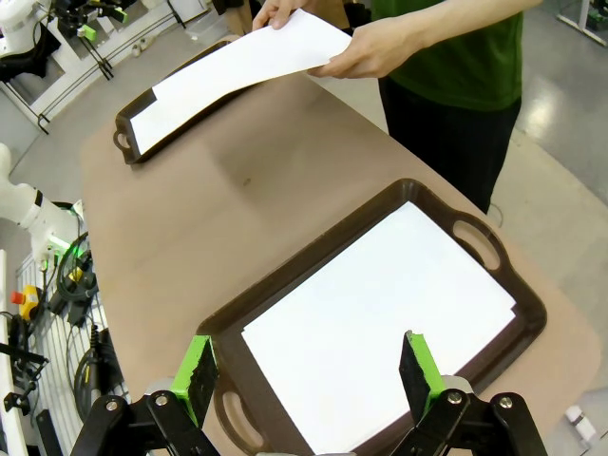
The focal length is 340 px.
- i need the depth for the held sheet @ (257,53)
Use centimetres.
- about 44.8 centimetres
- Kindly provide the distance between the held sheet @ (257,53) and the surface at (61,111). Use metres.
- about 4.733 metres
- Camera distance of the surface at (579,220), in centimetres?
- about 116.9 centimetres
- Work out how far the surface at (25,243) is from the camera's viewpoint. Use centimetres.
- about 230.9 centimetres
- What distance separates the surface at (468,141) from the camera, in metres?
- about 0.684 metres
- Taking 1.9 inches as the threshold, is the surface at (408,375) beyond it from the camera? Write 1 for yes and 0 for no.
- 1
